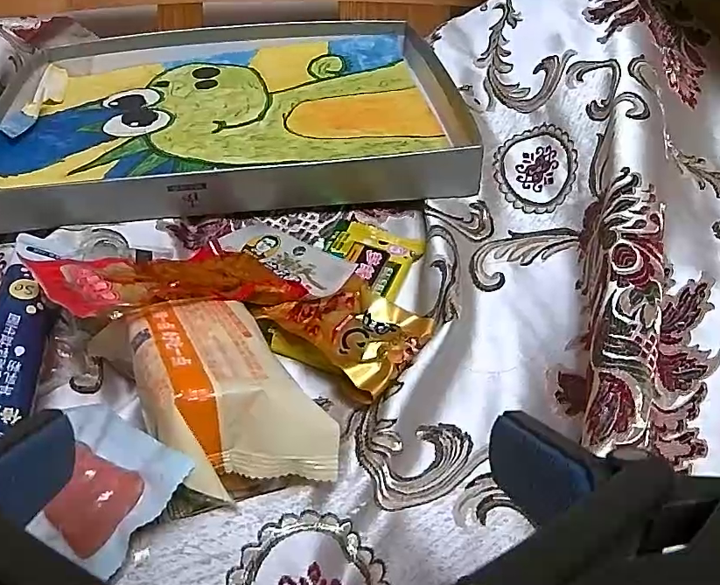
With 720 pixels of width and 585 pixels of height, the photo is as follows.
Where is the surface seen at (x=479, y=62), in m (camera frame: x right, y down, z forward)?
(0.102, -0.188, 0.508)

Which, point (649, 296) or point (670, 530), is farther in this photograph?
point (649, 296)

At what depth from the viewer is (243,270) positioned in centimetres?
33.9

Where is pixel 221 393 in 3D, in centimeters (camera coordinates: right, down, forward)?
(-4.7, 3.5, 21.6)

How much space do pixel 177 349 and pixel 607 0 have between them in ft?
1.410

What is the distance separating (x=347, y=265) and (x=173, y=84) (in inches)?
10.94

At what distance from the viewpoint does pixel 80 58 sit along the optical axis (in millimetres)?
534

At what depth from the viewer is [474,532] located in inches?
8.85

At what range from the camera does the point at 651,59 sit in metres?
0.385

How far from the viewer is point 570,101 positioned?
41.5 cm

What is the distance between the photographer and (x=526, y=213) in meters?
0.395

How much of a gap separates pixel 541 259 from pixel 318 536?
210mm

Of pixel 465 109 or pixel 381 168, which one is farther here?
pixel 465 109

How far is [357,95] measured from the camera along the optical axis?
0.506 meters

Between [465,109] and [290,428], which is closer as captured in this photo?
[290,428]

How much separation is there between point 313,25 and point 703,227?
0.383m

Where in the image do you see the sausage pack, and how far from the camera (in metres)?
[110, 492], 0.205 metres

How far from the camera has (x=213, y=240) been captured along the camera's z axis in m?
0.378
